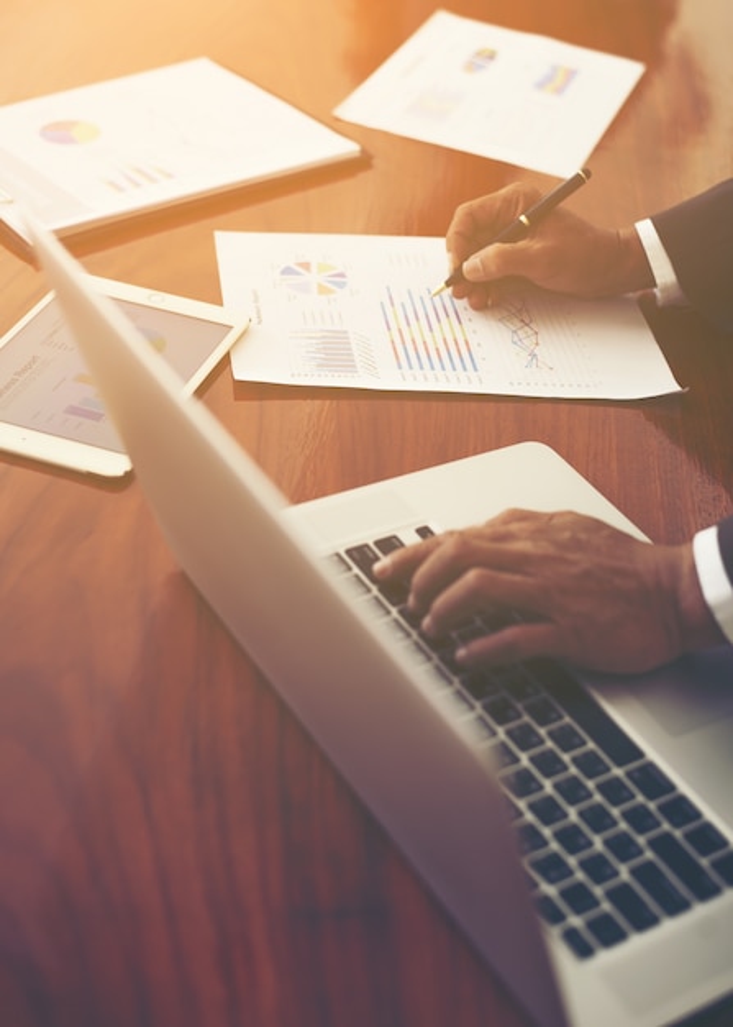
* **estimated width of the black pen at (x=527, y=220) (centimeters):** 1
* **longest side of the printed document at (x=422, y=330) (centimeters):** 28
